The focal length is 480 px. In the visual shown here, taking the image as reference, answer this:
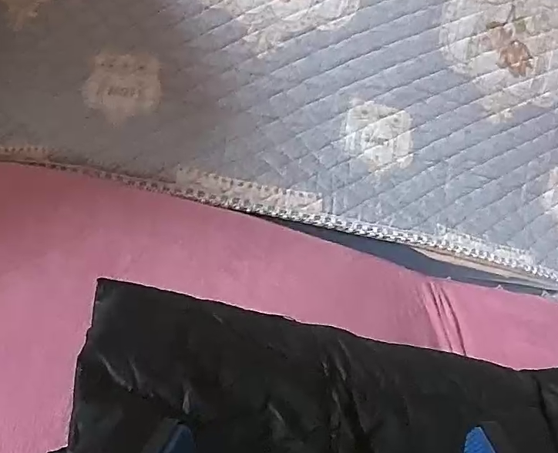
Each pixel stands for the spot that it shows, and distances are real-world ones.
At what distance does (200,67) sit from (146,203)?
17.8 cm

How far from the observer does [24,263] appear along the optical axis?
30.3 centimetres

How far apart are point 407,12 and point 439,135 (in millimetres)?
155

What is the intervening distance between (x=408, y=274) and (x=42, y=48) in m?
0.48

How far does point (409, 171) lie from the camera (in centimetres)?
54.8

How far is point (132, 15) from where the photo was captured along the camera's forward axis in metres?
0.49

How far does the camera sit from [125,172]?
1.597ft

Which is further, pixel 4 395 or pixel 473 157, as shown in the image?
pixel 473 157

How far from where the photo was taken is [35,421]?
207 mm

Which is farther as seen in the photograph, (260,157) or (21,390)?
(260,157)

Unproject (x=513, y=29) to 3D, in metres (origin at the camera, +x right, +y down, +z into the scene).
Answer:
(0.284, -0.260, 0.517)

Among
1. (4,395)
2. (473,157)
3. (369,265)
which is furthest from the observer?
(473,157)

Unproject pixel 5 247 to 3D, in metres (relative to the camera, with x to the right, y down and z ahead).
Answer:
(-0.202, 0.008, 0.311)

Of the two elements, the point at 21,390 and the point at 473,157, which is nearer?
the point at 21,390

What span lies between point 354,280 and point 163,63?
31.5cm

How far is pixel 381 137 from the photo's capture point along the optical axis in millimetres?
543

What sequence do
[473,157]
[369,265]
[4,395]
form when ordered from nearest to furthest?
[4,395] → [369,265] → [473,157]

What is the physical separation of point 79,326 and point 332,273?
0.24 meters

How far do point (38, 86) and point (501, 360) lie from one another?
571 mm

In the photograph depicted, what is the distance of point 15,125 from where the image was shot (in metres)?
0.48

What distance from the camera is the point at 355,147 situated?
539 mm

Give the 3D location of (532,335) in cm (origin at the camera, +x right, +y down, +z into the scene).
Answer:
(27.6, 11.2, 45.9)

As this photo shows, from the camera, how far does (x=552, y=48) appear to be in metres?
0.53
